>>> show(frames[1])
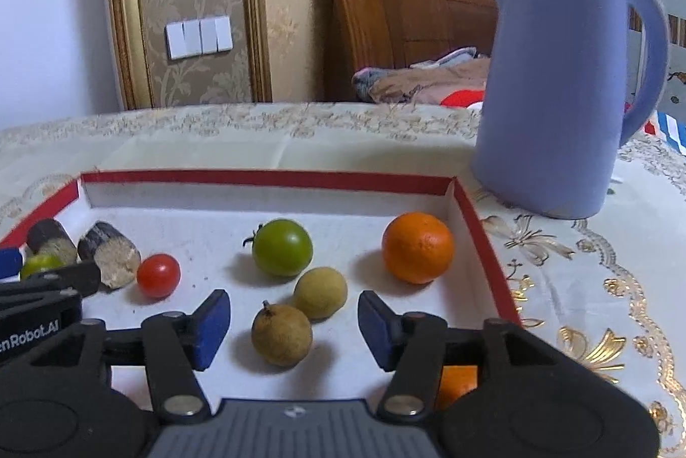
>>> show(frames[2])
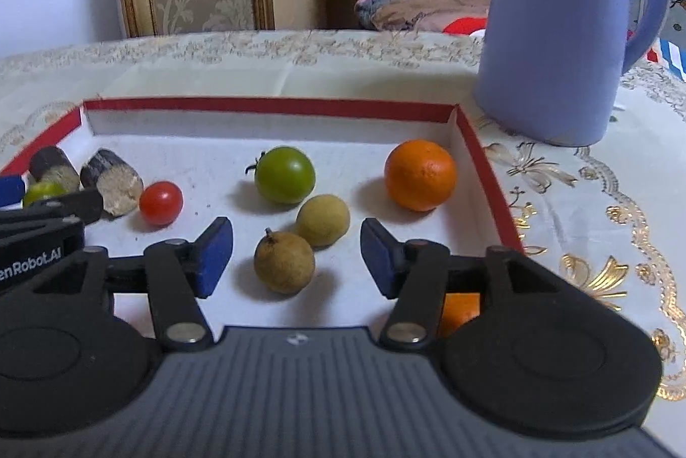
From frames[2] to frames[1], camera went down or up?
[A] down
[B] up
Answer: [B] up
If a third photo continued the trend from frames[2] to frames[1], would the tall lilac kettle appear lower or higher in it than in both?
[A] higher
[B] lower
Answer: [B] lower
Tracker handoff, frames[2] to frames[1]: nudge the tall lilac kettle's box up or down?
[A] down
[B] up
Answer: [A] down
